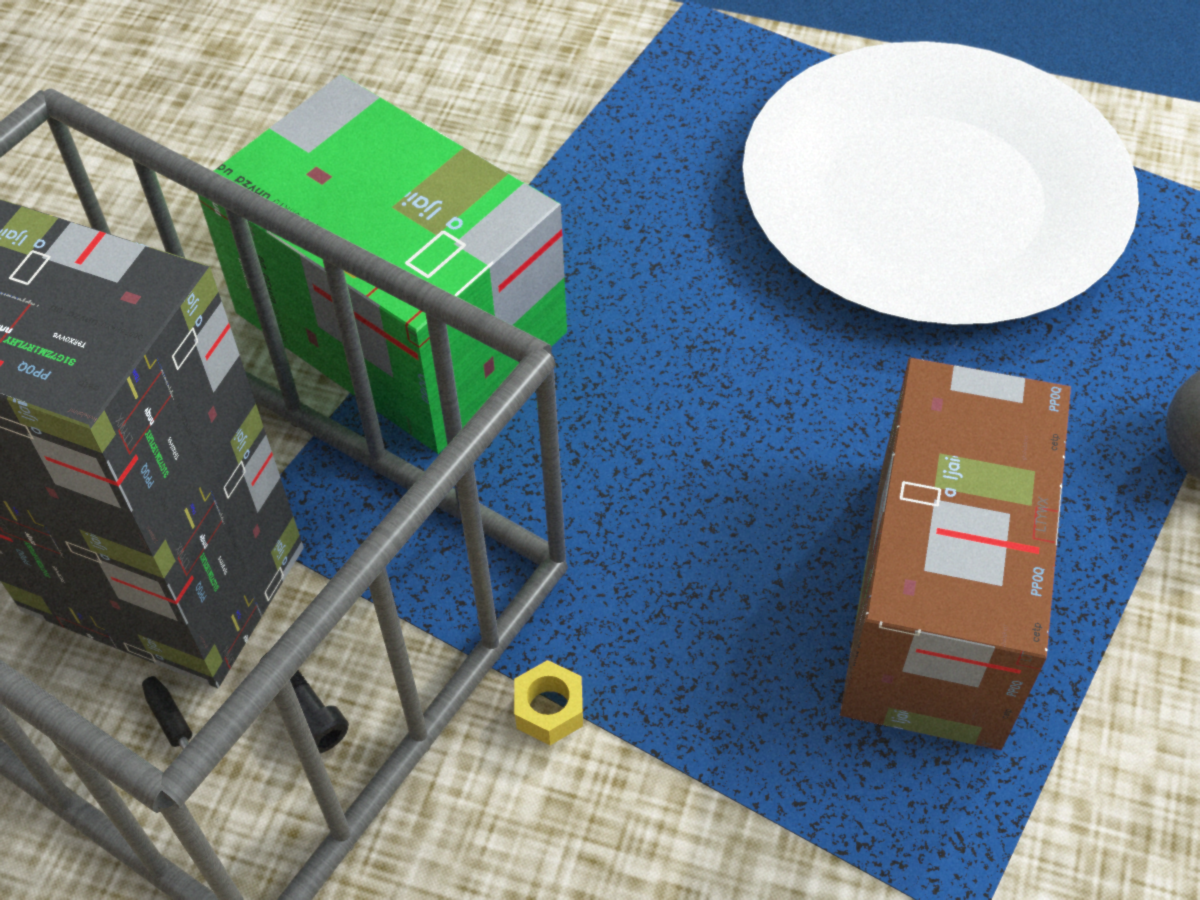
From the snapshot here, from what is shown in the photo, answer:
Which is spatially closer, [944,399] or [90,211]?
[944,399]

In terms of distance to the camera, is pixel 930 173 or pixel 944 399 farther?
pixel 930 173

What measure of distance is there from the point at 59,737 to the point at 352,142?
0.310 metres

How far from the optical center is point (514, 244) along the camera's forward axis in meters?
0.623

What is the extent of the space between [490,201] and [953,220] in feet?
0.777

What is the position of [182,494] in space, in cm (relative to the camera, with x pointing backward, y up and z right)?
(-52.7, -1.5, -14.3)

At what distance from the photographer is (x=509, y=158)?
77.1 centimetres

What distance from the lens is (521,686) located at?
0.589 m

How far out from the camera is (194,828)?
448mm

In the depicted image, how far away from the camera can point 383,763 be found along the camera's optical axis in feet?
1.892

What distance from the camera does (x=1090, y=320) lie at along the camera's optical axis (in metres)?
0.705

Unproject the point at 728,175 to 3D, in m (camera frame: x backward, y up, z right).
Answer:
(-0.761, 0.136, 0.064)

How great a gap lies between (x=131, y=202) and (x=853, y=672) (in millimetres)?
429

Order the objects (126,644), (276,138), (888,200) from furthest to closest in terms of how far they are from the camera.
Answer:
(888,200)
(276,138)
(126,644)

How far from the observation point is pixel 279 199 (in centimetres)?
63.9

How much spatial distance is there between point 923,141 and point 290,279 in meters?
0.326

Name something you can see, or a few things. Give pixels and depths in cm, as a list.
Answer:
- box [960,555]: 54.5 cm
- plate [940,182]: 75.0 cm

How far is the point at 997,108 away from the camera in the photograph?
2.533 ft
